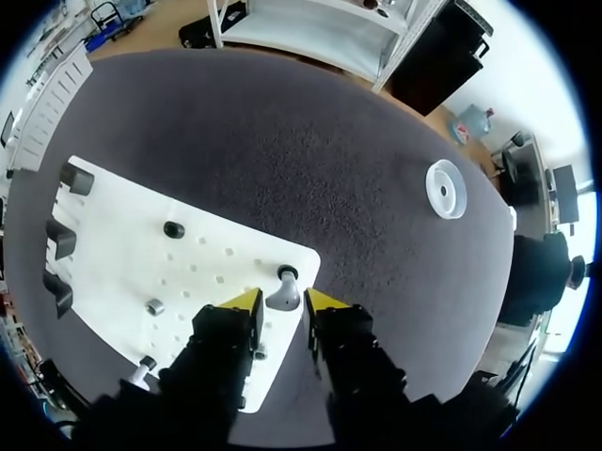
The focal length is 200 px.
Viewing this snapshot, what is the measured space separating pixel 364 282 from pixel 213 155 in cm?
15.0

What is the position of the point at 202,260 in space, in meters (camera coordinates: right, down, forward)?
(-0.059, 0.028, 0.124)

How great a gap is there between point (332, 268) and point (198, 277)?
0.094 m

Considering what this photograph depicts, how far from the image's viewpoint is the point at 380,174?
0.499 feet

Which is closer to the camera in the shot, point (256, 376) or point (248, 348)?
point (248, 348)

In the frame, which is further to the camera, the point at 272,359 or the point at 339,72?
the point at 339,72

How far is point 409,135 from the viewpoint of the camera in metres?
0.163

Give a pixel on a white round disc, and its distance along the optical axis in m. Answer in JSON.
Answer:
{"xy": [447, 189], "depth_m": 0.159}

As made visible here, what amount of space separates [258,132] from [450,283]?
235 millimetres

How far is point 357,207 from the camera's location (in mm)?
146

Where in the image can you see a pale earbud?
(283, 291)

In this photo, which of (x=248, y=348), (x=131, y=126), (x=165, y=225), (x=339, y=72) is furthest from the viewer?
(x=339, y=72)

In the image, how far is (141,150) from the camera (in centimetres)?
13.2

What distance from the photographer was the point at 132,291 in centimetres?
11.3

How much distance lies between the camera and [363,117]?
0.519 ft

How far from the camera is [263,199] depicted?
0.454 ft

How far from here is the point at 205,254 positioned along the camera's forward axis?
12.5 cm

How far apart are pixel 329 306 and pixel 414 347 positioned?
14.4 cm

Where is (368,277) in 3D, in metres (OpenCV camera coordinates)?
(0.060, 0.045, 0.140)
